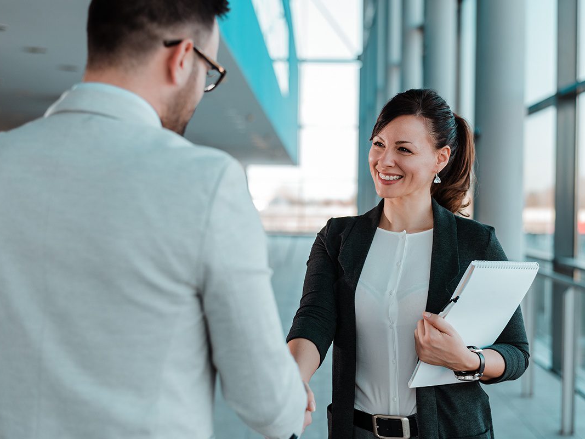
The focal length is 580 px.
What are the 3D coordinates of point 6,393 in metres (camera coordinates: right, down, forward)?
(-0.45, 0.27, 0.92)

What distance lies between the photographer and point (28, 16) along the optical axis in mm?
4426

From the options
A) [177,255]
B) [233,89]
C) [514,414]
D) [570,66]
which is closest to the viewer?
[177,255]

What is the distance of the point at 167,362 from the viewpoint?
90 centimetres

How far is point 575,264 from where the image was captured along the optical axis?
189 inches

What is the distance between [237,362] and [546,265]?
16.8 feet

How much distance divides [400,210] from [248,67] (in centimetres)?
545

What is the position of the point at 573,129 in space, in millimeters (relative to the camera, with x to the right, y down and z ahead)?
(2411, -773, 4978)

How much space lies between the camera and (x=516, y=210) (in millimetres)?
4352

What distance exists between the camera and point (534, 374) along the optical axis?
4.45 m

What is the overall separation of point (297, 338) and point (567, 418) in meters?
2.93

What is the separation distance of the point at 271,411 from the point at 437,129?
1.12 m

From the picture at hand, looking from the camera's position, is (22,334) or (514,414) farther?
(514,414)

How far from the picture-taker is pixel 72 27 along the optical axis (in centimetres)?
475

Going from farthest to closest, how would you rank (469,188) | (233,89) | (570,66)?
(233,89) → (570,66) → (469,188)

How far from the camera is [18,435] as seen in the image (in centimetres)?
92

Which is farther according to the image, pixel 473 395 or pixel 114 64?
pixel 473 395

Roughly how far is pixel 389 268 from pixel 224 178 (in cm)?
94

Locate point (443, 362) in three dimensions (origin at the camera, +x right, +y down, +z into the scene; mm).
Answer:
(385, 365, 1485)

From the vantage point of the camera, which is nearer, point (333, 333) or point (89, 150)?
point (89, 150)

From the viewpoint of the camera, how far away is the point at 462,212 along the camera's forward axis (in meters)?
2.00

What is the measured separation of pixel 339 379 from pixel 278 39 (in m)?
12.1

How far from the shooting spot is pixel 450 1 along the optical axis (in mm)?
6067
